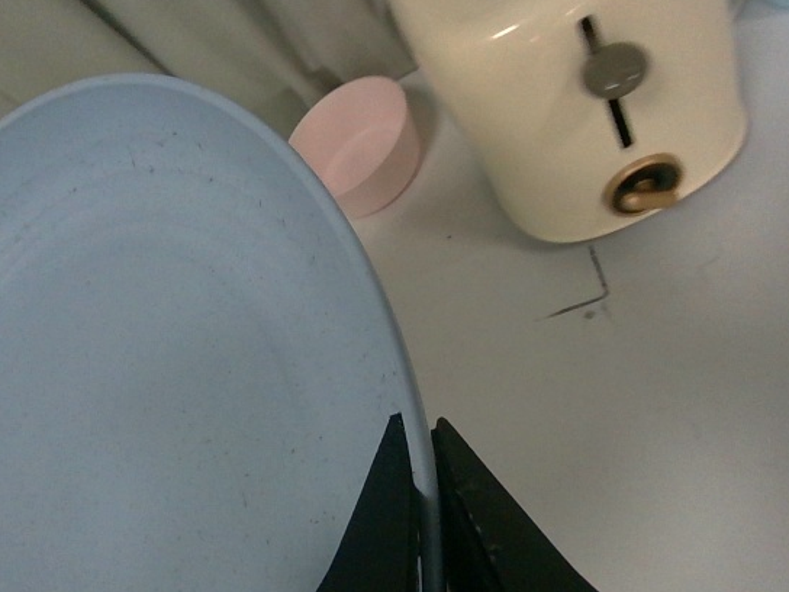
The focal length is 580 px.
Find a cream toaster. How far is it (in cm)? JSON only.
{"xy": [580, 60], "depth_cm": 23.1}
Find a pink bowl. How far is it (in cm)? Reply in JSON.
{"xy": [357, 140], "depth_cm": 49.5}
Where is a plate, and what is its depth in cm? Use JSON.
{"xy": [148, 372], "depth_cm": 14.8}
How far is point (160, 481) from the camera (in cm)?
13.9
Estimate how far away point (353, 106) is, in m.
0.481
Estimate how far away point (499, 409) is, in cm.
32.5
